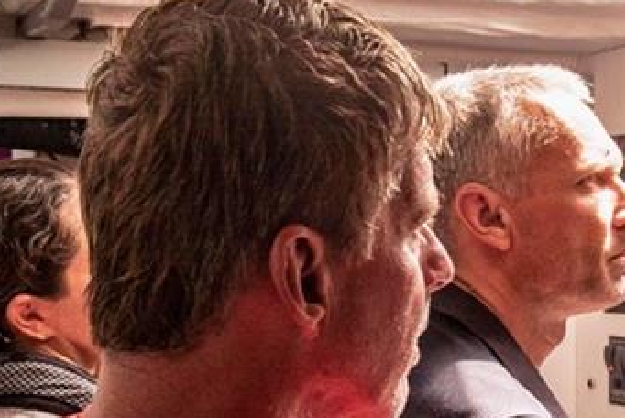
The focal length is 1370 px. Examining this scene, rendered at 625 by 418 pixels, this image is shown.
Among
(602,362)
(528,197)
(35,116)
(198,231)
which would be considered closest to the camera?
(198,231)

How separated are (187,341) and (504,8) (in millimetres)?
1960

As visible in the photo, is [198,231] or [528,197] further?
[528,197]

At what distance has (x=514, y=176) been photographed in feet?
6.80

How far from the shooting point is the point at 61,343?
2.22 m

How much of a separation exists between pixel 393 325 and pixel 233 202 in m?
0.21

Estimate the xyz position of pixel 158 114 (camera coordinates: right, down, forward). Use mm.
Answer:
(-121, -74, 1086)

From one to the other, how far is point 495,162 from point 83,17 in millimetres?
949

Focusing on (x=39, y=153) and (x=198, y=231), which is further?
(x=39, y=153)

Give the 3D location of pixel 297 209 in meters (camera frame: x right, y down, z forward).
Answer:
(-0.01, 0.00, 1.09)

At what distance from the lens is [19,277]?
218 cm

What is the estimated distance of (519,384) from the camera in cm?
183

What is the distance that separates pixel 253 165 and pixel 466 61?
2.19 metres

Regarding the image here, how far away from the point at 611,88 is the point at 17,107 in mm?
1443

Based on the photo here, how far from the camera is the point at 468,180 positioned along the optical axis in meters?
2.08

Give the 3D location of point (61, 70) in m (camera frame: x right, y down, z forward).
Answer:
(-0.49, -0.27, 2.72)

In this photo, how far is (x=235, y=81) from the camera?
1075mm

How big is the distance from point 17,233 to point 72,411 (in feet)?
1.00

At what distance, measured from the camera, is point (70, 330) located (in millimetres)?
2217

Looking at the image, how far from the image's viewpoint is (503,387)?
1741 mm

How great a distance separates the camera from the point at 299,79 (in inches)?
42.8

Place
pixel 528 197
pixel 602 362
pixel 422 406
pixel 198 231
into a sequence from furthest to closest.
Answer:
pixel 602 362 → pixel 528 197 → pixel 422 406 → pixel 198 231

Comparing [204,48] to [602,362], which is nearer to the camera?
[204,48]
